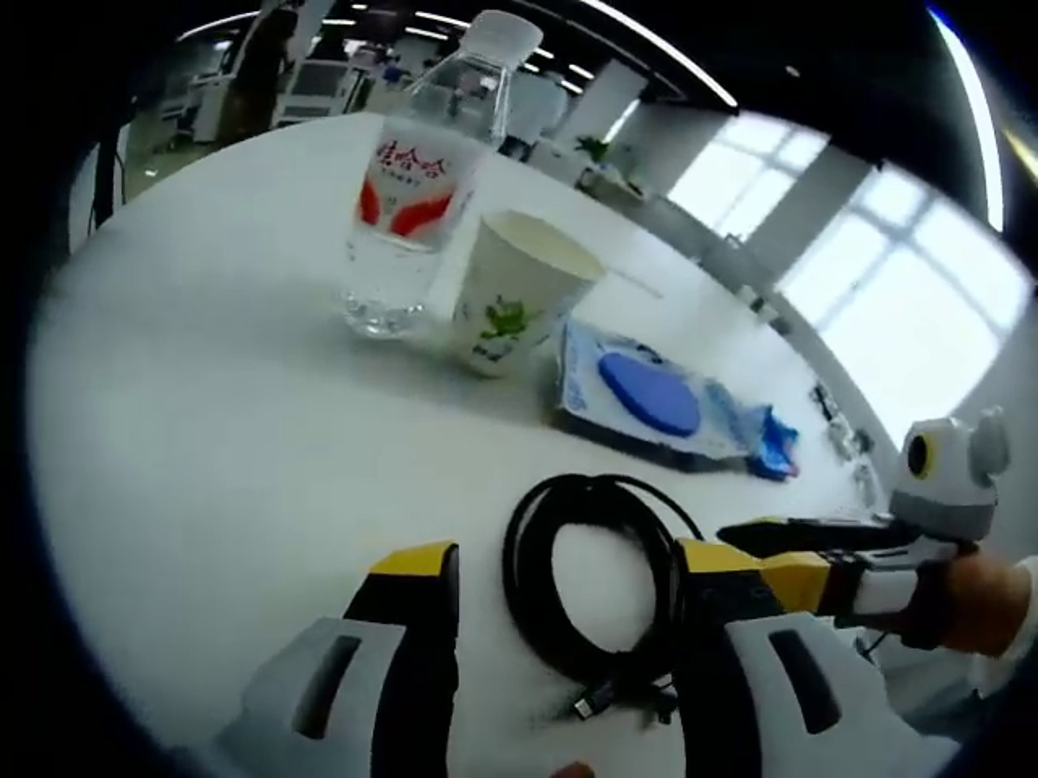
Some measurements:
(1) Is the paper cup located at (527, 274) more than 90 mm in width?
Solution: no
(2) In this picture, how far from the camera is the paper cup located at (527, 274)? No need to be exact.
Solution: Roughly 15 cm.
